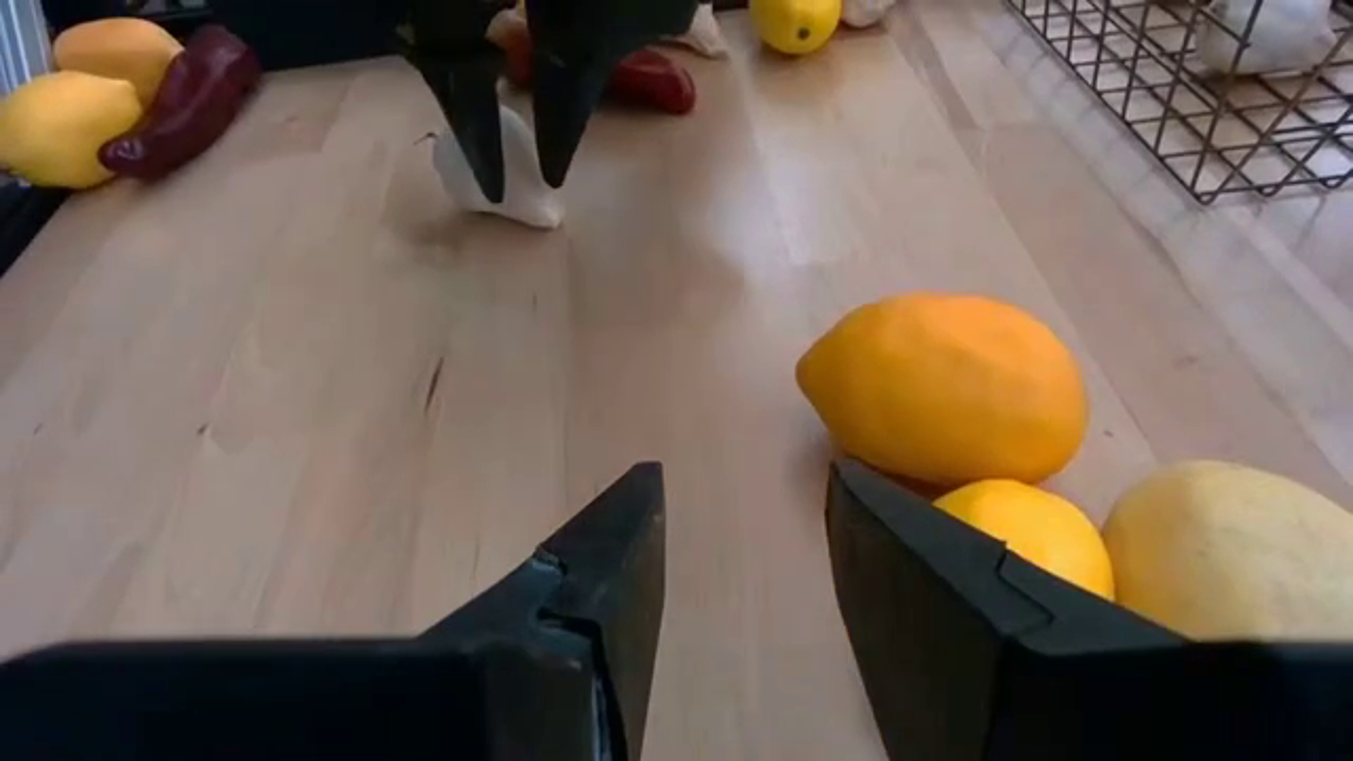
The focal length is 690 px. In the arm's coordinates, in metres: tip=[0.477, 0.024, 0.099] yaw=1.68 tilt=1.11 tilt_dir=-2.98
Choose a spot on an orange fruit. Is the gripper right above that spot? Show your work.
Orange fruit: pixel (943, 390)
Spot straight below the gripper: (752, 696)
Offset right in the image ≈ 0.056 m
Offset up in the image ≈ 0.060 m
Image right, in the arm's axes = (cos(yaw), sin(yaw)) = (cos(1.68), sin(1.68)) = (-0.109, 0.994)
Image up, in the arm's axes = (-sin(yaw), cos(yaw)) = (-0.994, -0.109)
Move = offset right * image right + offset up * image up = 0.056 * (-0.109, 0.994) + 0.060 * (-0.994, -0.109) = (-0.066, 0.049) m
New position = tip + move = (0.477, 0.024) + (-0.066, 0.049) = (0.411, 0.073) m
Distance to move = sqrt((-0.066)^2 + 0.049^2) = 0.082 m
Lined up (within 0.02 m)? 0.082 >= 0.02, so no
